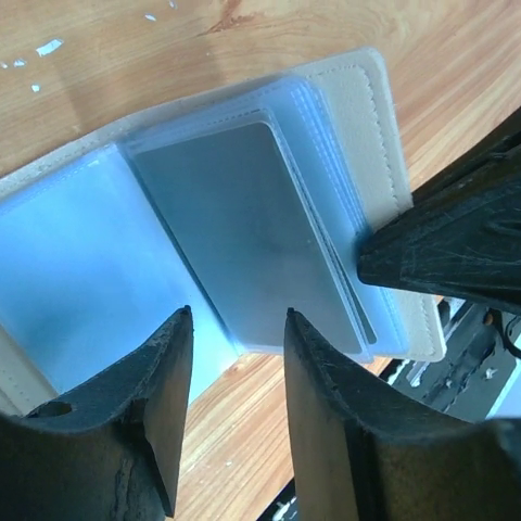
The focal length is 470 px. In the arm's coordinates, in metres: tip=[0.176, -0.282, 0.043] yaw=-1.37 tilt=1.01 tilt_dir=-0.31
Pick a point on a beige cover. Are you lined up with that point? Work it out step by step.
Beige cover: at (347, 75)
Where the gripper would land if it went straight down: (177, 305)
Error right in the image ~ -0.003 m
Error up in the image ~ 0.064 m
Image right, in the arm's axes = (cos(yaw), sin(yaw)) = (cos(-1.37), sin(-1.37)) = (0.199, -0.980)
Image up, in the arm's axes = (-sin(yaw), cos(yaw)) = (0.980, 0.199)
Move = error right * image right + error up * image up = -0.003 * (0.199, -0.980) + 0.064 * (0.980, 0.199) = (0.062, 0.016) m
Goal = tip + move = (0.176, -0.282) + (0.062, 0.016) = (0.238, -0.266) m
Distance to move = sqrt(0.062**2 + 0.016**2) = 0.064 m
Lined up (within 0.02 m)? 0.064 >= 0.02, so no
